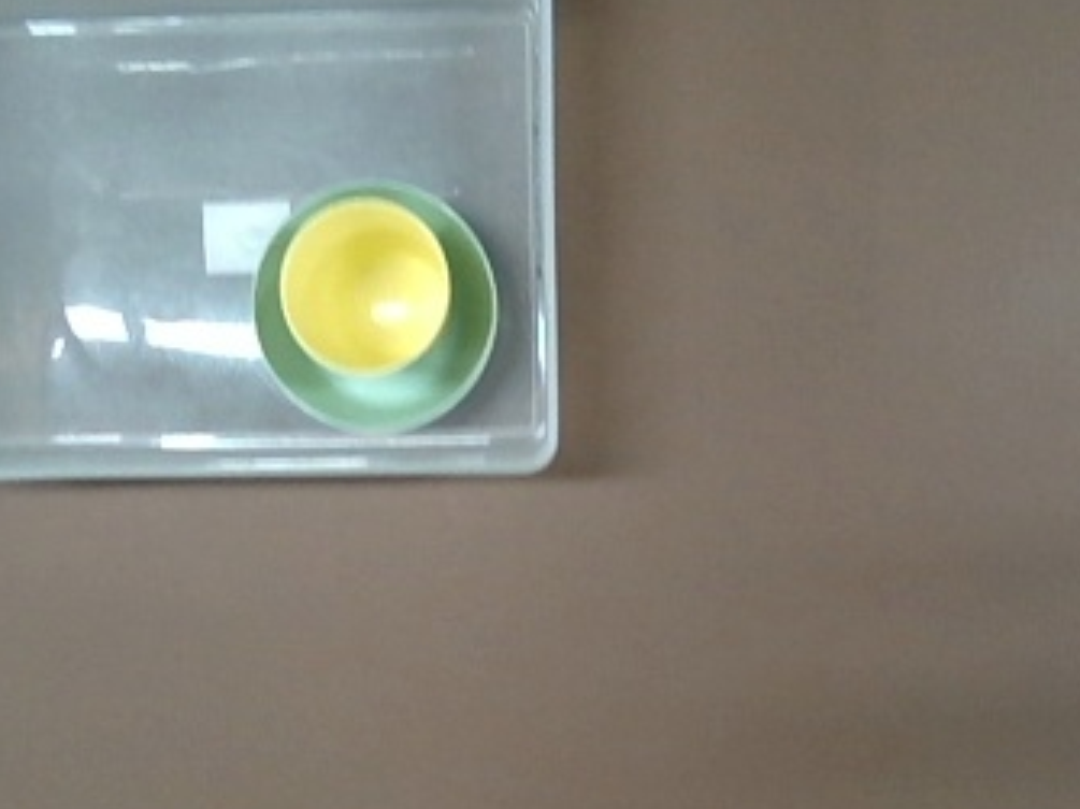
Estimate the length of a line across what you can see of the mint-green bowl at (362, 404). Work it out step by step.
Actual span ~ 11.8 cm
Edge pixels: (256, 309), (494, 309)
Span in the image = 494 - 256 = 238 px
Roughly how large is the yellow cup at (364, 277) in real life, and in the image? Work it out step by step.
Actual span ~ 8.1 cm
Edge pixels: (364, 198), (364, 375)
Span in the image = 375 - 198 = 177 px
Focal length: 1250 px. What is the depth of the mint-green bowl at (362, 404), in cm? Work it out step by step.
Distance from the camera = focal length * actual span / span in the image = 1250 * 11.8 / 238 = 62.0 cm
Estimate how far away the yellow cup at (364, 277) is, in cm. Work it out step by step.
Distance from the camera = focal length * actual span / span in the image = 1250 * 8.1 / 177 = 57.2 cm
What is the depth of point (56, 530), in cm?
66.8
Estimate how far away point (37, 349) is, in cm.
65.6
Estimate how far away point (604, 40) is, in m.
0.633
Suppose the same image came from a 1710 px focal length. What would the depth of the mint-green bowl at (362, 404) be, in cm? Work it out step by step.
Distance from the camera = focal length * actual span / span in the image = 1710 * 11.8 / 238 = 84.8 cm
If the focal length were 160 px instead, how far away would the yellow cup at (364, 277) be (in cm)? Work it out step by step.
Distance from the camera = focal length * actual span / span in the image = 160 * 8.1 / 177 = 7.3 cm
